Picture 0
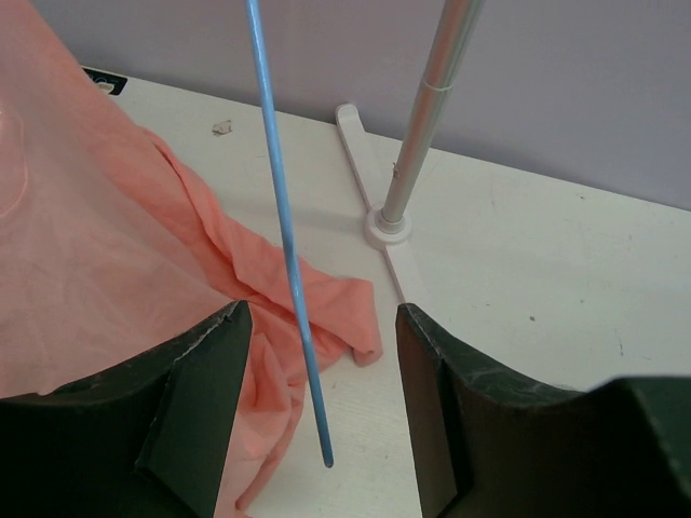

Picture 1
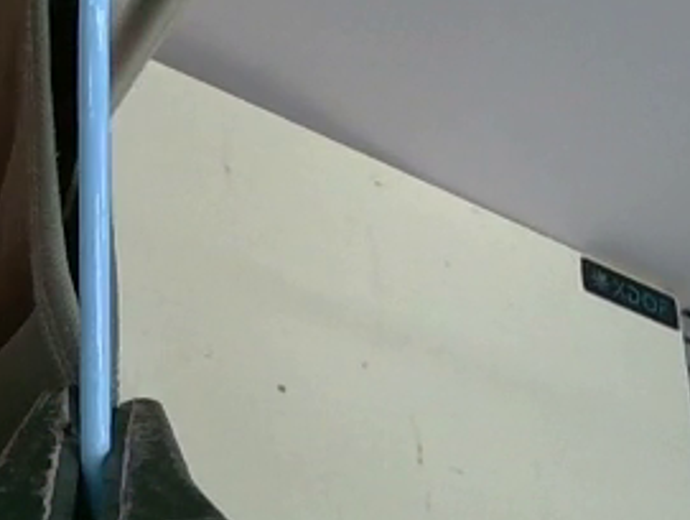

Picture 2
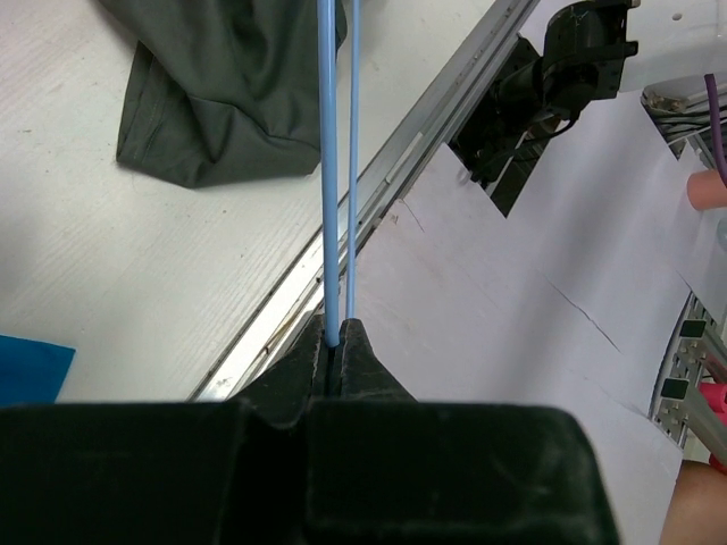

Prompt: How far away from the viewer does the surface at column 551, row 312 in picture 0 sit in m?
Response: roughly 0.516m

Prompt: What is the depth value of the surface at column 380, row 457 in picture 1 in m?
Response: roughly 0.680m

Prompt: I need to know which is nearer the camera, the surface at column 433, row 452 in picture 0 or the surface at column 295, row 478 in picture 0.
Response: the surface at column 433, row 452 in picture 0

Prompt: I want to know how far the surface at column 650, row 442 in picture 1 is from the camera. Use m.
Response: roughly 0.845m

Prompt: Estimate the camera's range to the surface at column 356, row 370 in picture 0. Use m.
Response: roughly 0.468m

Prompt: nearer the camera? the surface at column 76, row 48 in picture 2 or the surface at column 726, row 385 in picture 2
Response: the surface at column 76, row 48 in picture 2

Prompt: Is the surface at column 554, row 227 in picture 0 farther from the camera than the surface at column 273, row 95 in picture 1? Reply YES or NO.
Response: NO

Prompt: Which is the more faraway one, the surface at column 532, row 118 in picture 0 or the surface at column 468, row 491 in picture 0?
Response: the surface at column 532, row 118 in picture 0

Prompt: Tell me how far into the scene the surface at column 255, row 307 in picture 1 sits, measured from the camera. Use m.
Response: roughly 0.674m

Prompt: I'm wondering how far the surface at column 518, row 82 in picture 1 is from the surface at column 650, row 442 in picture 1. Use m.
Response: roughly 0.311m

